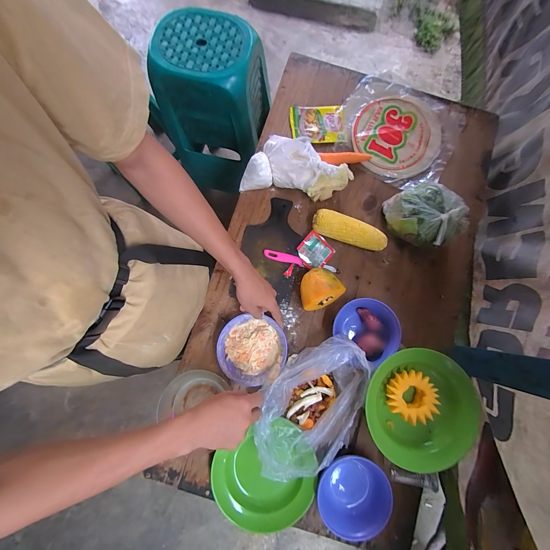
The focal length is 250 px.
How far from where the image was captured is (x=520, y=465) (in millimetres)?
537

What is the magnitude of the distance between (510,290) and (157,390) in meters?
1.585

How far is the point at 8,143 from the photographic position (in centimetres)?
17.6

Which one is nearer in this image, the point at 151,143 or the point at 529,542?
the point at 151,143

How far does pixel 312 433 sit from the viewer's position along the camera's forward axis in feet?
1.709

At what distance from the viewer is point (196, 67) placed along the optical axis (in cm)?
76.8

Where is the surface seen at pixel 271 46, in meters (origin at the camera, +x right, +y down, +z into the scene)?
(-0.023, -1.650, 1.811)

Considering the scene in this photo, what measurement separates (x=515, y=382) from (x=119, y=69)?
0.752m

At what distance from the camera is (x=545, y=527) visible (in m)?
0.489

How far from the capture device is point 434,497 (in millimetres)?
1581

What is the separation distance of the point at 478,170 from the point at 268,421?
2.822 feet

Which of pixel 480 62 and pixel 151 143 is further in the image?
pixel 480 62

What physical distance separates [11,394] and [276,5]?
305.0 cm

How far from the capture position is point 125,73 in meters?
0.271

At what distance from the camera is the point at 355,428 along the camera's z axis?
58.2 centimetres

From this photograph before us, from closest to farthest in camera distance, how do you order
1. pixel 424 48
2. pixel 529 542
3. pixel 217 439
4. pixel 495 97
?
1. pixel 217 439
2. pixel 529 542
3. pixel 495 97
4. pixel 424 48

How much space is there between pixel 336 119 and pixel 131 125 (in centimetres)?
56.1

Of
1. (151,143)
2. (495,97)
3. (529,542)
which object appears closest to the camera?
(151,143)

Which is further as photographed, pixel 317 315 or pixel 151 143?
pixel 317 315

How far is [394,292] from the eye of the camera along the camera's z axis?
628 mm

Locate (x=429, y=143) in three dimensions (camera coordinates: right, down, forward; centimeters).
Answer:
(42.7, -36.3, 69.2)

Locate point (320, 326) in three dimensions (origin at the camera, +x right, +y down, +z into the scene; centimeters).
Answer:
(11.0, 12.4, 60.2)

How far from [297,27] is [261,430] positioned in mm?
2450
